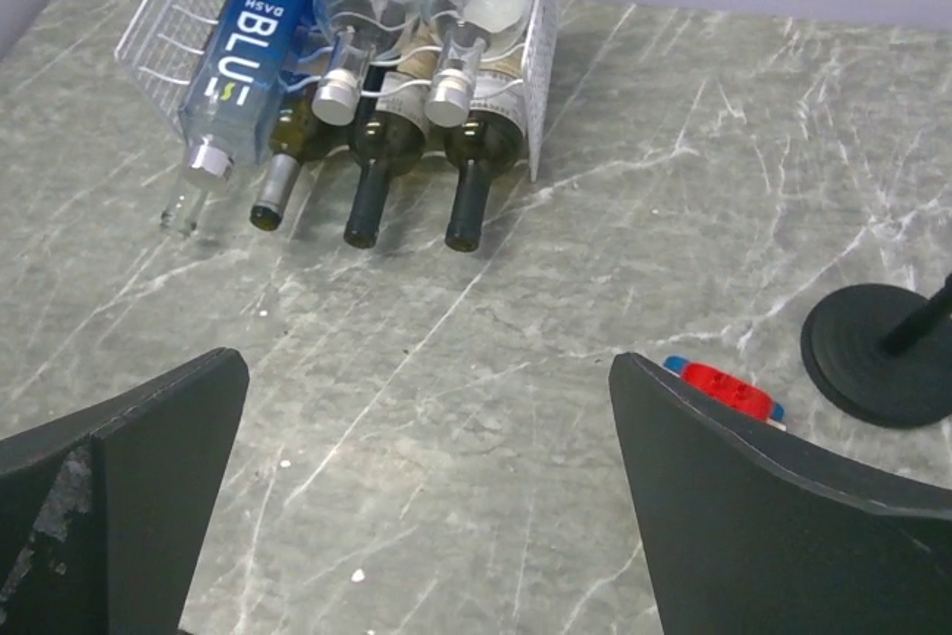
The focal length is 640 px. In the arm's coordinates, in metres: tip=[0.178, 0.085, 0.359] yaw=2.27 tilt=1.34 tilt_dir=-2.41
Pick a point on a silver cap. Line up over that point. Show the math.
Silver cap: at (337, 94)
Where the gripper would land: (508, 522)
Offset right in the picture ≈ -0.110 m
Offset up in the picture ≈ 0.295 m
Picture right, in the arm's axes = (cos(yaw), sin(yaw)) = (cos(2.27), sin(2.27)) = (-0.644, 0.765)
Picture up, in the arm's axes = (-sin(yaw), cos(yaw)) = (-0.765, -0.644)
Move = offset right × picture right + offset up × picture up = -0.110 × (-0.644, 0.765) + 0.295 × (-0.765, -0.644) = (-0.155, -0.274) m
Goal = tip + move = (0.178, 0.085) + (-0.155, -0.274) = (0.023, -0.189) m
Distance to move = √((-0.155)² + (-0.274)²) = 0.315 m
Already lined up (within 0.02 m)? 0.315 ≥ 0.02, so no
